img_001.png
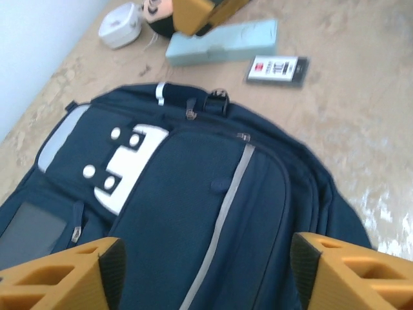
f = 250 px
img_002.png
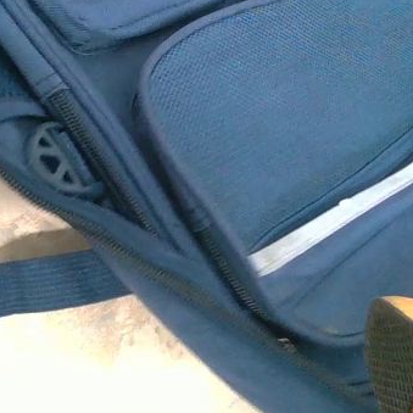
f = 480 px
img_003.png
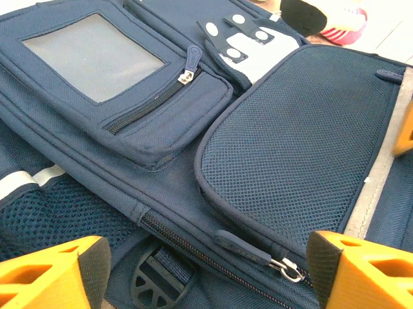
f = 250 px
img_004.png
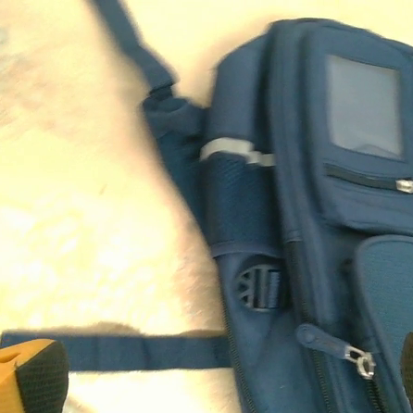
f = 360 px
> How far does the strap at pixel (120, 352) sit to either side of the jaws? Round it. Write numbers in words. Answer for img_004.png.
Left by eight centimetres
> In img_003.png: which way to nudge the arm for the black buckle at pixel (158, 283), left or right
Left
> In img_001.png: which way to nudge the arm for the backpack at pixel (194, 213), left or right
Left
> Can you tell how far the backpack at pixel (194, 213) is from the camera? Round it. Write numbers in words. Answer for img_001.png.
Twenty-four centimetres
